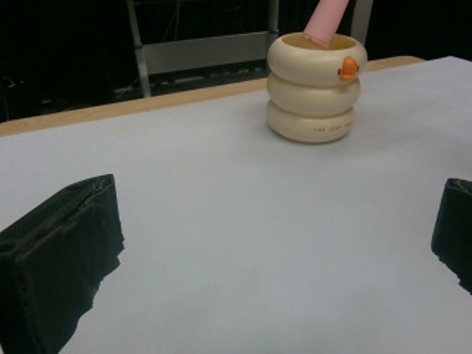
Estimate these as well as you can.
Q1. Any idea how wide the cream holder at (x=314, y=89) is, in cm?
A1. Just about 9.6 cm.

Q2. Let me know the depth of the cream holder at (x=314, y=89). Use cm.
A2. 32.0 cm, roughly.

